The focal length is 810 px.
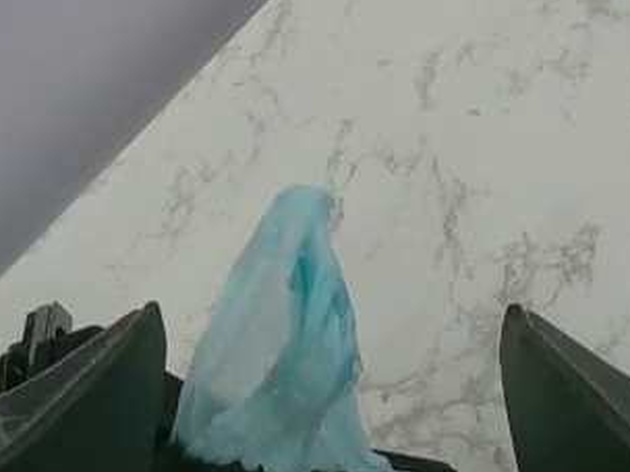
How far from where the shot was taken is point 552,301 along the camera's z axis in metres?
0.55

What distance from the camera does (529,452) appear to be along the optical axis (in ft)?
0.44

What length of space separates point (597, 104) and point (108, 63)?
474 mm

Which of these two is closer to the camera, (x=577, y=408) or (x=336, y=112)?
(x=577, y=408)

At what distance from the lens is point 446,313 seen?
0.58m

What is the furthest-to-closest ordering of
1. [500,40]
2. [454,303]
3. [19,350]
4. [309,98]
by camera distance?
[309,98]
[500,40]
[454,303]
[19,350]

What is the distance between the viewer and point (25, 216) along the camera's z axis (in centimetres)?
82.6

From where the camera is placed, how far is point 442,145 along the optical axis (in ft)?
2.16

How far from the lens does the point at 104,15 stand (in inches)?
31.05

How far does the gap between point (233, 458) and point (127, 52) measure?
678mm

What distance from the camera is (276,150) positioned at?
72.2 centimetres

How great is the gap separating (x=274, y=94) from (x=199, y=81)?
0.305 ft

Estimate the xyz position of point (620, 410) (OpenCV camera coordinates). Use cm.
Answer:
(3.6, 2.1, 9.5)

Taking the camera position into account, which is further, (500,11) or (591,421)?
(500,11)

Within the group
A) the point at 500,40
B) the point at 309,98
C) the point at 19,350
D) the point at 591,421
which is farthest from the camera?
the point at 309,98

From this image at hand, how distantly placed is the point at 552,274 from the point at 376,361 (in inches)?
5.43

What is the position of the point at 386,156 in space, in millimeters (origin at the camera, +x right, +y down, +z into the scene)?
(60, -67, 673)

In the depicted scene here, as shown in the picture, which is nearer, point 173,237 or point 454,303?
point 454,303

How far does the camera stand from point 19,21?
28.89 inches

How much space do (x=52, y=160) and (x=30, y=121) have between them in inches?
2.05

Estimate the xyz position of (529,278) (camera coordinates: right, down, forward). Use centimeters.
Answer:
(15.1, 3.0, 56.7)

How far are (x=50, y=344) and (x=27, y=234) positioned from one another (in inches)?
25.47

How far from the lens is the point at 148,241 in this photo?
71.8cm
